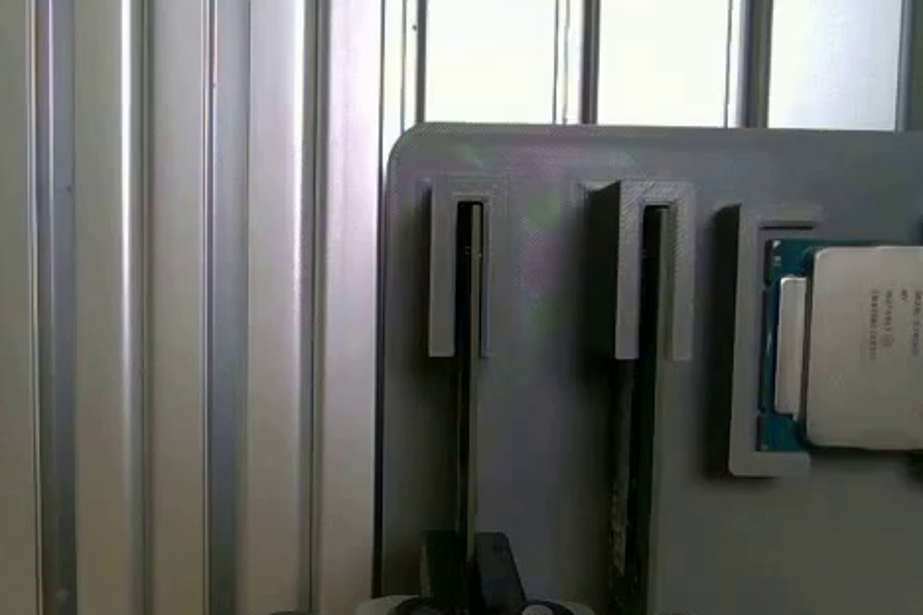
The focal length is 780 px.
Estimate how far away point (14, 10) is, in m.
0.178
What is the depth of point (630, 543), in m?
0.164
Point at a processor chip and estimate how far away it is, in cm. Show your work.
Pixel: (900, 314)
Opposite edges: (892, 448), (902, 247)
Apparent span = √((902 − 892)² + (448 − 247)²) = 201 px
True span ≈ 4.2 cm
Distance from the camera = focal length × true span / apparent span = 780 × 4.2 / 201 = 16.3 cm
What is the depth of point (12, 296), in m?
0.181
